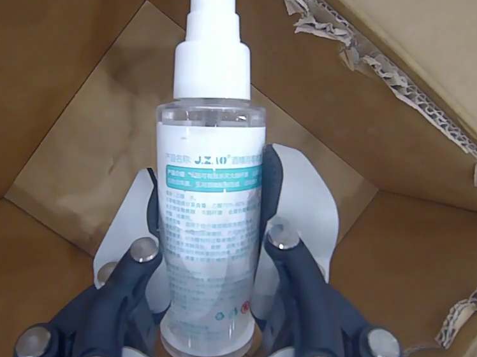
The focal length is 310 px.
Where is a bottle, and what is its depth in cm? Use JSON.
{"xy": [210, 132], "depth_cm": 9.5}
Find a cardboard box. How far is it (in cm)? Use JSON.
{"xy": [439, 18], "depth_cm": 13.5}
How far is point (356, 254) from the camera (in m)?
0.29
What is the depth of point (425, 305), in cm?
20.0
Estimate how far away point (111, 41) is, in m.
0.27
